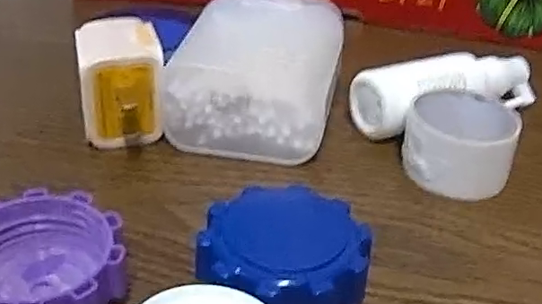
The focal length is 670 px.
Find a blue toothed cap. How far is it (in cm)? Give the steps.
Location: (289, 246)
Edge pixels: (207, 222), (366, 277)
Size in pixels = sqrt((366 - 207)**2 + (277 - 222)**2) = 168 px
Physical size ~ 5.2 cm
Depth = focal length * physical size / size in pixels = 670 * 5.2 / 168 = 20.7 cm
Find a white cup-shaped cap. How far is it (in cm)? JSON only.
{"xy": [458, 148], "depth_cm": 23.4}
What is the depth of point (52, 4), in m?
0.433
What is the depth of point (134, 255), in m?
0.221
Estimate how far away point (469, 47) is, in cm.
37.0
